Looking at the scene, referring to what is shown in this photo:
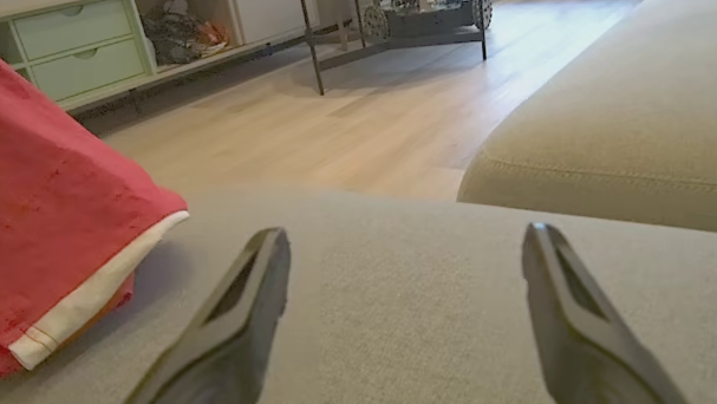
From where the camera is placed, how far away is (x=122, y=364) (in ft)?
1.114

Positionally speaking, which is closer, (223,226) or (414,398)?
(414,398)

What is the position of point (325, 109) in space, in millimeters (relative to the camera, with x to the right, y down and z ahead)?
(-106, -310, 1938)

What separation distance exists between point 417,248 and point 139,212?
177 millimetres

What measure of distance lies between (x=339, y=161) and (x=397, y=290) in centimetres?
117.9

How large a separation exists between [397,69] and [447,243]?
191.6 centimetres

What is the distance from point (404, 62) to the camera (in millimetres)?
2315

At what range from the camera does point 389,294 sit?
1.162 feet

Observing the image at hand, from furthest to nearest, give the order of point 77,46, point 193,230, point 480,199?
point 77,46 > point 480,199 > point 193,230

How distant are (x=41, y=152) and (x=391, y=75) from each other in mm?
1904

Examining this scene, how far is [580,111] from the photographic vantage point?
24.85 inches

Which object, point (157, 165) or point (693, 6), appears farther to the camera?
point (157, 165)

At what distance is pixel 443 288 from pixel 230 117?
181.8 cm

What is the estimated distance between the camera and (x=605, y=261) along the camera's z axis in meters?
0.349

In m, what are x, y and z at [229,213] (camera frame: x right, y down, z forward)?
(-0.108, 0.008, 0.510)

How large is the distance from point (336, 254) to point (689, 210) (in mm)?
326

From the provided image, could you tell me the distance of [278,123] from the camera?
191.1 cm

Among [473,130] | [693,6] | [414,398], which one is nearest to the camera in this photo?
[414,398]

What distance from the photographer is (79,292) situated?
35.1cm

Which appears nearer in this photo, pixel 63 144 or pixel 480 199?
pixel 63 144

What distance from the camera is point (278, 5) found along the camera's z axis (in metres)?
2.488

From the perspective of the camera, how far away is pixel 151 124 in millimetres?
2161

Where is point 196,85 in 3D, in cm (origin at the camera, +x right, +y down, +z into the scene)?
(-71.4, -52.1, 261.6)
